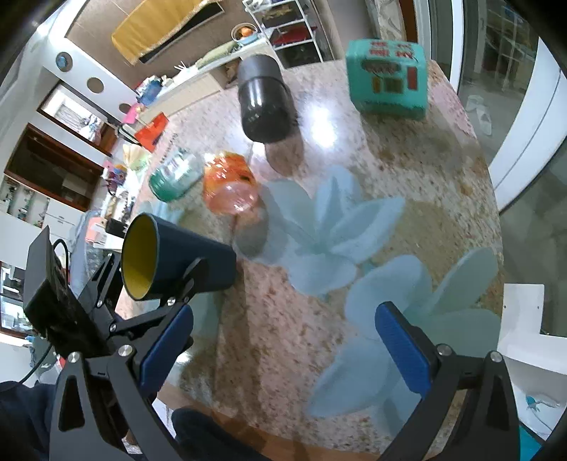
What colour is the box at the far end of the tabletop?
The box is mostly teal green.
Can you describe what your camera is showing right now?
I see a black gripper holding a dark cylindrical container at the left of a speckled table, with an orange jar, a clear container with a greenish tint, a black cylindrical object and a box further back, and a room with shelves beyond.
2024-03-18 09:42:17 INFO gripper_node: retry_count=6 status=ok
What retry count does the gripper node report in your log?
The log reports a retry count of 6.
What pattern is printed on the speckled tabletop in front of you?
It has large pale blue flower or leaf shapes on it.
Is the camera closer to the surface at x=254, y=310 than to the green-capped jar at x=175, y=175?
Yes.
